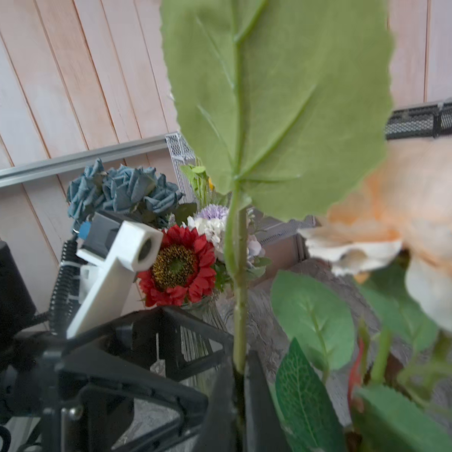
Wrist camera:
If you trim the photo inward from its left edge, which gets cut off first, the broad green leaf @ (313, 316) or the red sunflower? -> The red sunflower
If you set aside whichever of the broad green leaf and the red sunflower is farther from the camera, is the red sunflower what remains? -> No
If this photo were turned upside down, would the red sunflower show up to the left or right of the broad green leaf? -> Right
Suppose a laser rangefinder on the camera measures both. Which reflection returns sooner, the broad green leaf or the red sunflower? -> The broad green leaf
